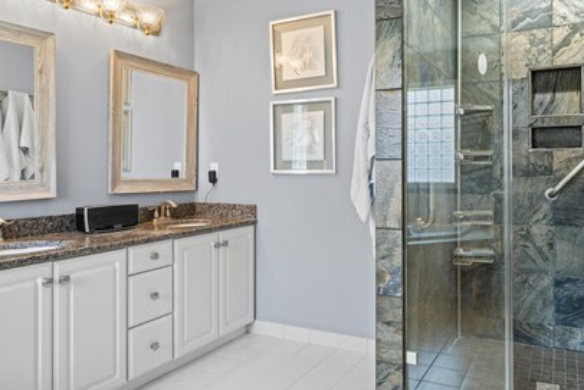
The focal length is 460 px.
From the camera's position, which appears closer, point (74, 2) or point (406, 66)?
point (406, 66)

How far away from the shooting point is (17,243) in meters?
2.44

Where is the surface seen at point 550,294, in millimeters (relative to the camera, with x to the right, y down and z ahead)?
(1663, 638, 2813)

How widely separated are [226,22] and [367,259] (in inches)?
81.7

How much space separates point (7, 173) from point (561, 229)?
3225 millimetres

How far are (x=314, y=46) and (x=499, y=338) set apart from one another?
2145 mm

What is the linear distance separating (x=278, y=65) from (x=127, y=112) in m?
1.07

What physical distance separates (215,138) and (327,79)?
1045mm

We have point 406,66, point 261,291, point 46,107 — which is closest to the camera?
point 406,66

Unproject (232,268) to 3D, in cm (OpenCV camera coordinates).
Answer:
(-40, 50, 324)

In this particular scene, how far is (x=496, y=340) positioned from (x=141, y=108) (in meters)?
2.64

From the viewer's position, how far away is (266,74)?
333cm

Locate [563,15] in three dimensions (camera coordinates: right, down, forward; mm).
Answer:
(1719, -1140, 2656)

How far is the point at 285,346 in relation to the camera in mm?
3214

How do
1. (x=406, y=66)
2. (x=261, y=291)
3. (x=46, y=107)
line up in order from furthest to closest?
(x=261, y=291), (x=46, y=107), (x=406, y=66)

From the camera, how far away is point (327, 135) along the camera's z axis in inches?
122

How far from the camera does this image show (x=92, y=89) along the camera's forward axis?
2.95 meters

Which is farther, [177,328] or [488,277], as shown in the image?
[177,328]

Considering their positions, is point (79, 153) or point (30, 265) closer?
point (30, 265)

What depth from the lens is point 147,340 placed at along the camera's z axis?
2646 millimetres

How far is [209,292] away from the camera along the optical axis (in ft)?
10.0

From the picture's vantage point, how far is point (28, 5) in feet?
8.55

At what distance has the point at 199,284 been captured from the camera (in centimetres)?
297
